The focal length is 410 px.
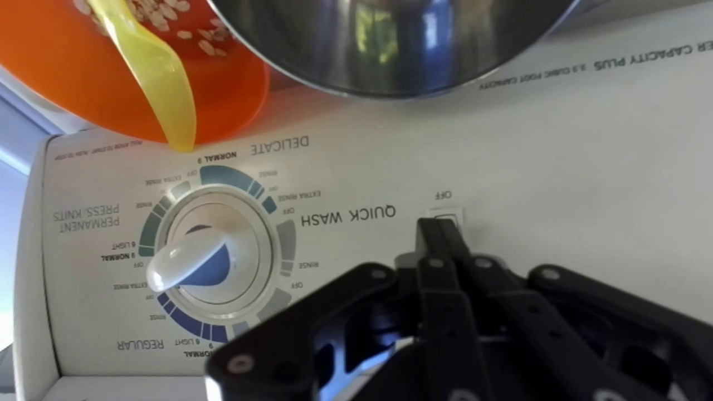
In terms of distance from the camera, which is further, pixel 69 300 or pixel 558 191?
pixel 69 300

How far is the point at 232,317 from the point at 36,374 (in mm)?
129

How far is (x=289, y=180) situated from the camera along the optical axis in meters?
0.204

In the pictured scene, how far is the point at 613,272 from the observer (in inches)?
6.59

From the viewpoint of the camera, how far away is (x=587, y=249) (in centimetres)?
17.0

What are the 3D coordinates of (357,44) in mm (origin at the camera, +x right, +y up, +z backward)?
(-1, 60, -154)

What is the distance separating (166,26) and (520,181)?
0.613 ft

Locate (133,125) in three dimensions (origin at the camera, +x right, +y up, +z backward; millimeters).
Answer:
(-119, 40, -215)

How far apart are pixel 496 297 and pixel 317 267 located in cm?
11.0

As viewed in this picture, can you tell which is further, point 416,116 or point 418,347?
point 416,116

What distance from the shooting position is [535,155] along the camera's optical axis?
17.6 centimetres

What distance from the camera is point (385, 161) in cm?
19.2

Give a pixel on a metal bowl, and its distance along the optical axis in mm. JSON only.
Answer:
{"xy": [311, 55], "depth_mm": 154}

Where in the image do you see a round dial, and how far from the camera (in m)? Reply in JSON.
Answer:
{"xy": [214, 253], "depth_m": 0.189}

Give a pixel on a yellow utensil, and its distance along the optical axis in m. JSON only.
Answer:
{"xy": [159, 72], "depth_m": 0.172}

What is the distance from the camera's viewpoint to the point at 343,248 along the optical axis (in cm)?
19.6

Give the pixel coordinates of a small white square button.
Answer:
(454, 213)

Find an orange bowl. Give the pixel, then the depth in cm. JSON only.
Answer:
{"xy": [56, 67], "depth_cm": 19.4}

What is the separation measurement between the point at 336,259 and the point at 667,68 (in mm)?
161

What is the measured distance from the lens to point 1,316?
0.331 metres

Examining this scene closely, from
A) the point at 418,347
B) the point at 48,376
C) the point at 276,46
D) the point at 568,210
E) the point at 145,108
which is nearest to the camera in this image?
the point at 418,347

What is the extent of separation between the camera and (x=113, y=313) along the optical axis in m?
0.233
